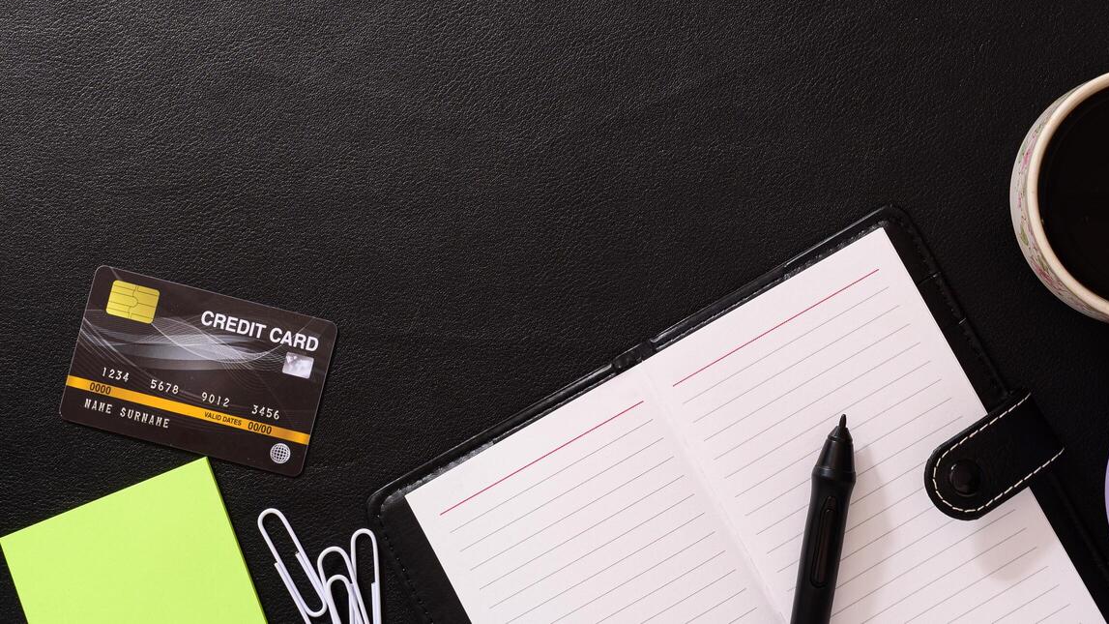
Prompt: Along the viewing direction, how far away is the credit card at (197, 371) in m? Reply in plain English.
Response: The depth is 0.454 m.

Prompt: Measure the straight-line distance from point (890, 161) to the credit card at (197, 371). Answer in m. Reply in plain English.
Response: My estimate is 0.259 m.

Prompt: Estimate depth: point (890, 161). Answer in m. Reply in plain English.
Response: Close to 0.451 m.

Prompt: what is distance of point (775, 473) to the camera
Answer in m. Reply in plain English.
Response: It's 0.438 m away.

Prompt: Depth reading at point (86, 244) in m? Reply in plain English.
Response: Somewhere near 0.461 m.

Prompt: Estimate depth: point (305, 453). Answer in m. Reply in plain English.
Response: Estimated at 0.448 m.

